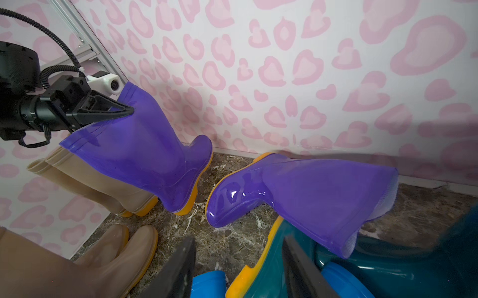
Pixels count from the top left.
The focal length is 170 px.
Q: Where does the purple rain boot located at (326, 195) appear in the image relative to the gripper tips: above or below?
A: In the image, the purple rain boot located at (326, 195) is above the gripper tips.
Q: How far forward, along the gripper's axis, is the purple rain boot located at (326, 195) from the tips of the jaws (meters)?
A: Approximately 0.135 m.
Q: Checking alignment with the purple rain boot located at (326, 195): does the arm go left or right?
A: Right, as far as I can tell.
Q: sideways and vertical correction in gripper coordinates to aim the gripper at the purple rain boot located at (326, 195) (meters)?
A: The gripper should go 0.133 m right and 0.082 m down.
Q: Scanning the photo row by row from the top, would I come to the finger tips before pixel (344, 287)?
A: Yes.
